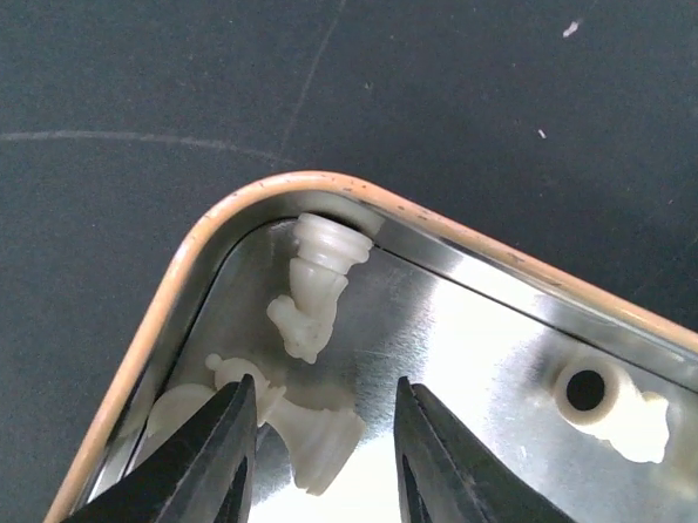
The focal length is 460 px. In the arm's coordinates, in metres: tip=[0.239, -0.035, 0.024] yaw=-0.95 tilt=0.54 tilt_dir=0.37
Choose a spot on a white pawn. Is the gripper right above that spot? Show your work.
White pawn: at (320, 439)
Spot straight below the gripper: (324, 402)
Error right in the picture ~ -0.001 m
Error up in the picture ~ -0.008 m
Picture right, in the arm's axes = (cos(yaw), sin(yaw)) = (cos(-0.95), sin(-0.95)) = (0.582, -0.813)
Picture up, in the arm's axes = (-sin(yaw), cos(yaw)) = (0.813, 0.582)
Move = error right * picture right + error up * picture up = -0.001 * (0.582, -0.813) + (-0.008) * (0.813, 0.582) = (-0.007, -0.004) m
New position = tip + move = (0.239, -0.035) + (-0.007, -0.004) = (0.232, -0.039) m
Distance to move = sqrt((-0.007)**2 + (-0.004)**2) = 0.008 m
Lined up (within 0.02 m)? 0.008 < 0.02, so yes
